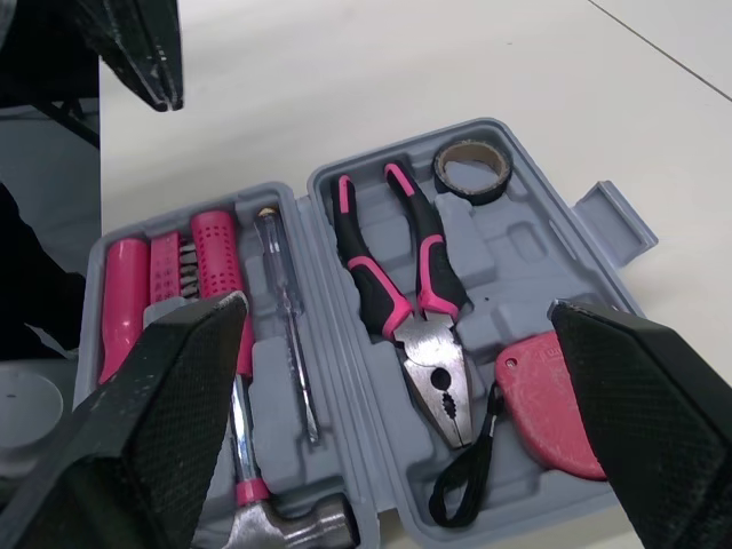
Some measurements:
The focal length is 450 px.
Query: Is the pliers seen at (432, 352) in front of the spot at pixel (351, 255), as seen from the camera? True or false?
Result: true
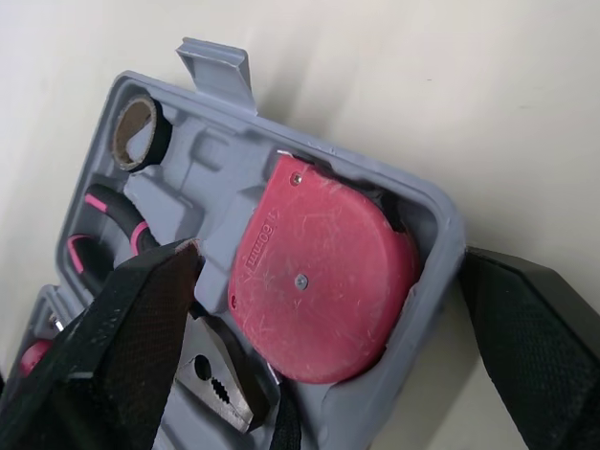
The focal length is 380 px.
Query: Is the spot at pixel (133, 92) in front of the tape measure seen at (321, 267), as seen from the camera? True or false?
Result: false
